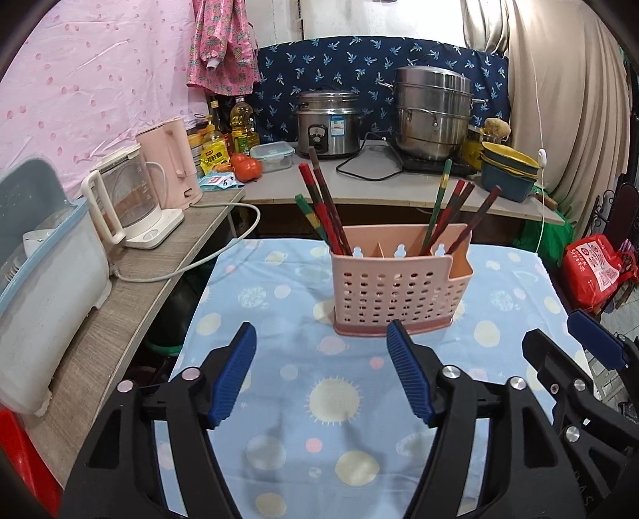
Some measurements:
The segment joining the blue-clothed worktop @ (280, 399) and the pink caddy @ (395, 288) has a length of 7.9 in.
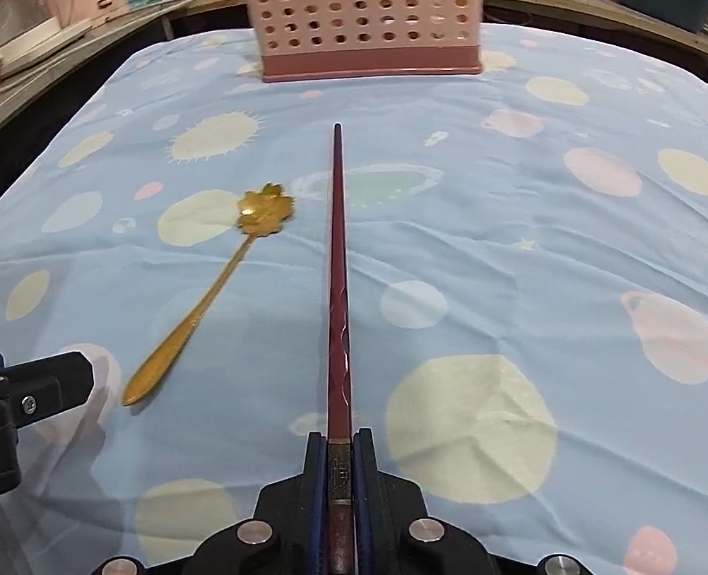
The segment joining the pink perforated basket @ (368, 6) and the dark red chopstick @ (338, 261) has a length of 9.3 in.
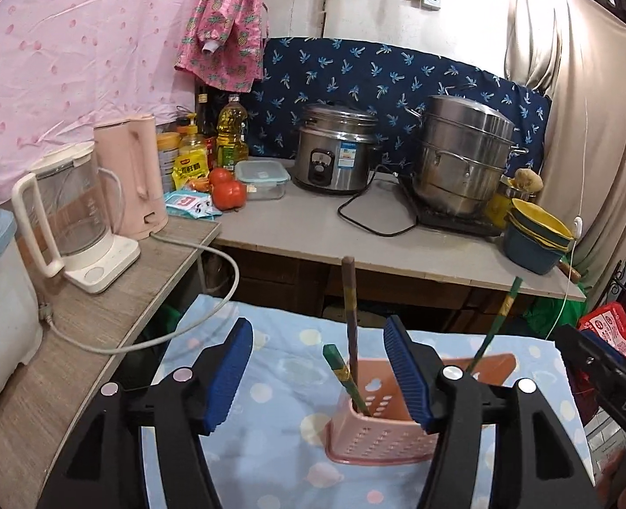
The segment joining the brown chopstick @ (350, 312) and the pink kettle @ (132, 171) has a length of 17.8 in.
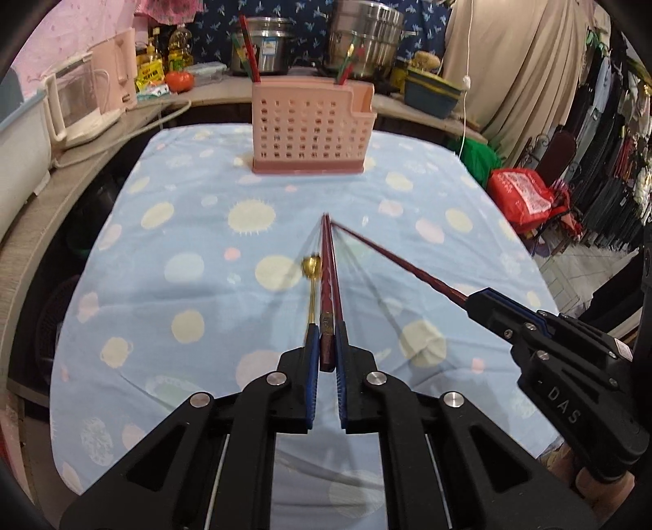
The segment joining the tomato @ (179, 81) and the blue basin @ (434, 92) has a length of 33.1 in.
